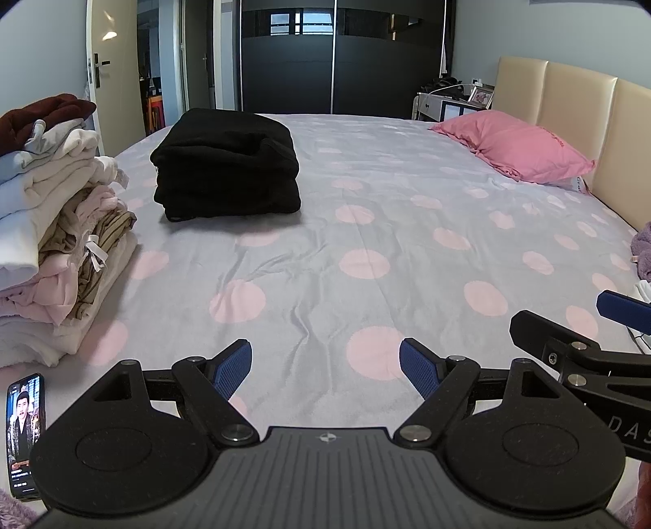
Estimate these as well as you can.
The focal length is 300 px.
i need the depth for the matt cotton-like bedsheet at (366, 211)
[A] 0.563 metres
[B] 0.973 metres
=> A
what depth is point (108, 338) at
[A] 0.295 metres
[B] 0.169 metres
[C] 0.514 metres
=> A
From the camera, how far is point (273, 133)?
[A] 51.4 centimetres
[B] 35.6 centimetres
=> A
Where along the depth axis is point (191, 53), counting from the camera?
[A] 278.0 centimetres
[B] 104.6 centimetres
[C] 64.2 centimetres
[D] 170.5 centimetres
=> A
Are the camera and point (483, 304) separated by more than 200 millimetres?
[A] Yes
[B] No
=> A
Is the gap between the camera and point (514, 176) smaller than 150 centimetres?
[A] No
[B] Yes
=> B
